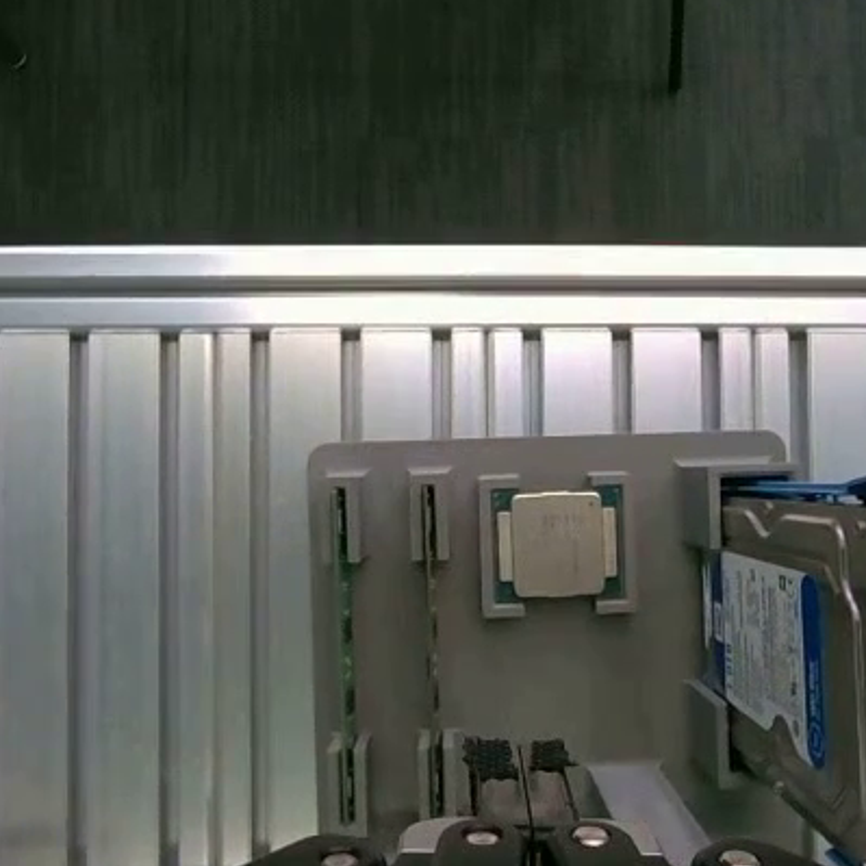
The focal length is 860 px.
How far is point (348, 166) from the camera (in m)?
1.229
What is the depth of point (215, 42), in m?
1.232
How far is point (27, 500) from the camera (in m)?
0.369
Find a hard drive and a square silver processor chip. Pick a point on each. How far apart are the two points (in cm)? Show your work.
Hard drive: pixel (836, 697), depth ≈ 24.2 cm
Square silver processor chip: pixel (556, 524), depth ≈ 35.5 cm
Difference across the image ≈ 8.0 cm
Depth difference = 35.5 − 24.2 = 11.3 cm
Straight-line distance = √(difference across the image² + depth difference²) = √(8.0² + 11.3²) = 13.8 cm
